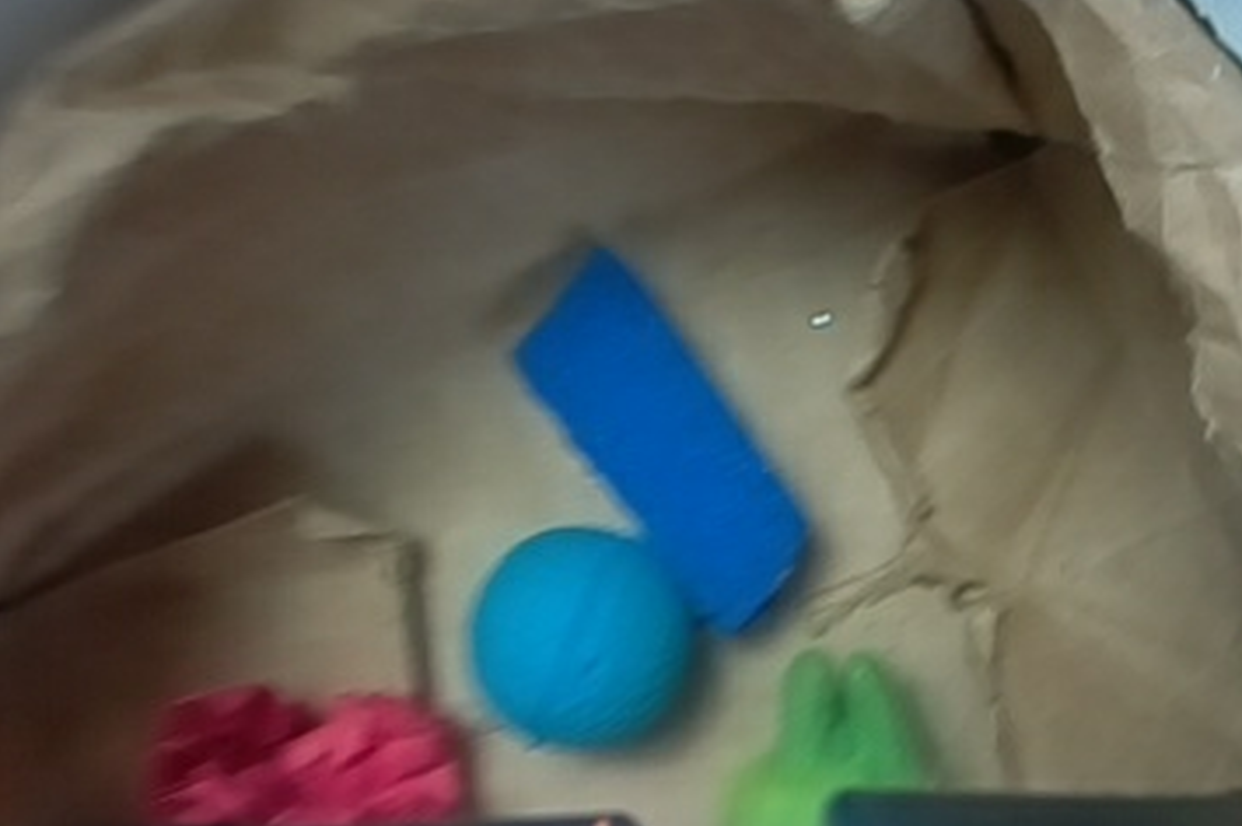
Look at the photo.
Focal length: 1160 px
After a left-right flip of the image, is the teal textured ball at pixel x=579, y=614 to the left or right of the fuzzy lime-green plush animal at pixel x=844, y=719?
Options: right | left
Answer:
right
If we keep only the pixel columns to the left of the fuzzy lime-green plush animal at pixel x=844, y=719's center, is the teal textured ball at pixel x=579, y=614's center kept?
Options: no | yes
Answer:
yes
